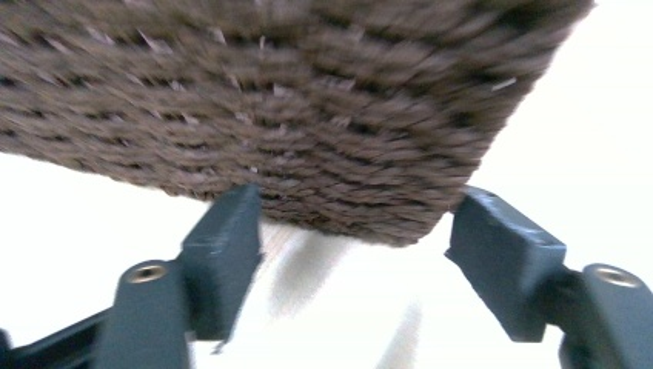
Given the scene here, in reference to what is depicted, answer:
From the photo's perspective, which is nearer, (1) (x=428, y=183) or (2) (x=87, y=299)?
(1) (x=428, y=183)

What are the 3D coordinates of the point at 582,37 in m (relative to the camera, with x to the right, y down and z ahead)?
(0.163, -0.094, 0.211)

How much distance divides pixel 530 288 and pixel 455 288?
0.058 meters

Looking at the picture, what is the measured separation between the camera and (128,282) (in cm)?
6.3

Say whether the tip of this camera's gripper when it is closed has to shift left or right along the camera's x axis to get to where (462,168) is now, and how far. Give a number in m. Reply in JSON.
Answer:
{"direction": "right", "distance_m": 0.022}

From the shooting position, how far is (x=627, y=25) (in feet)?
0.718

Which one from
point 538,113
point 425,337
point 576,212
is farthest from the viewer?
point 538,113

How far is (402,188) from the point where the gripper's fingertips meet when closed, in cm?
2.9

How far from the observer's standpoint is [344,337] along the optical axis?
119mm

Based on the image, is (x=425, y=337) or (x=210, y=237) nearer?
(x=210, y=237)

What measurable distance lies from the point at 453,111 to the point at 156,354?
0.212 ft

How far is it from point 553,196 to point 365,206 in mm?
103

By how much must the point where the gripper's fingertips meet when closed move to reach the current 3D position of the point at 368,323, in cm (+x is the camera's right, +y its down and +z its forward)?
(0.6, 4.3, 0.8)

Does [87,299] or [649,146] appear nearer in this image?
[87,299]

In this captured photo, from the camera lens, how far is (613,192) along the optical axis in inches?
5.91

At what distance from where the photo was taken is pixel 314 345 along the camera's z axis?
0.118 metres

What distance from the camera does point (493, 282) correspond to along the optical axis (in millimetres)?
81

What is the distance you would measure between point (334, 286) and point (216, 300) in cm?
6.7

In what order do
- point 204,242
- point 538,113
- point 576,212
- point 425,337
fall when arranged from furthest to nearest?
point 538,113, point 576,212, point 425,337, point 204,242

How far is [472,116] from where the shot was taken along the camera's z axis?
0.208 ft

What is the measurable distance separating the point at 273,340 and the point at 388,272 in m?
0.050

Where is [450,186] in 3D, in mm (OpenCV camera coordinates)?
(31, 0, 83)

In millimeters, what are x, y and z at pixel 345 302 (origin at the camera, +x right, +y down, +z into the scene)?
(7, 44, 126)

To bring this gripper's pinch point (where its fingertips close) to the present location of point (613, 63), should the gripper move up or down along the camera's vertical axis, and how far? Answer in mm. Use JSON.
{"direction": "up", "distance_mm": 80}

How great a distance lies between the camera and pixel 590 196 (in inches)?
5.86

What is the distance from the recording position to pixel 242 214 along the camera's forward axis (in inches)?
3.20
